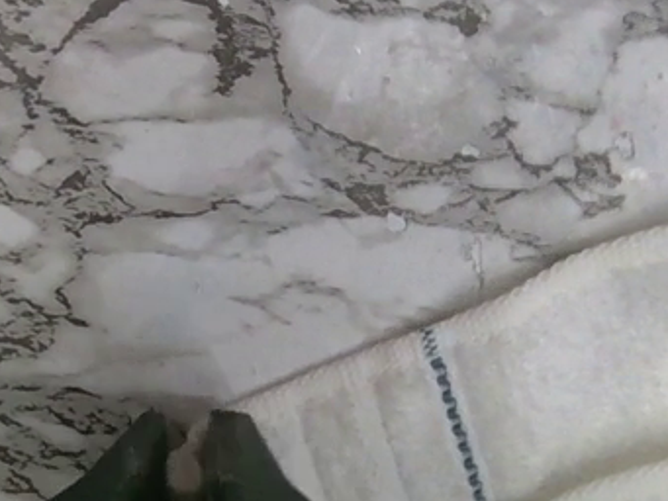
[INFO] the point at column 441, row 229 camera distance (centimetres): 15.4
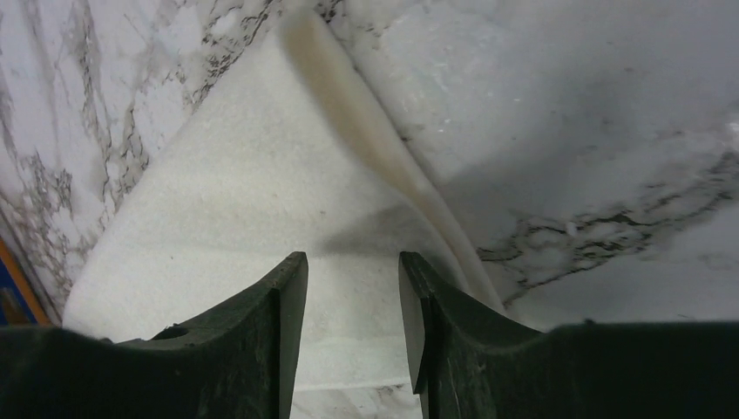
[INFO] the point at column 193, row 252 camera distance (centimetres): 23.7
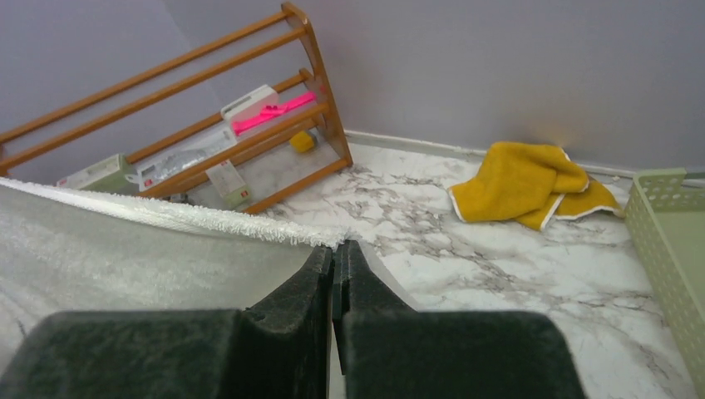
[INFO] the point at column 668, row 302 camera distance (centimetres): 43.0
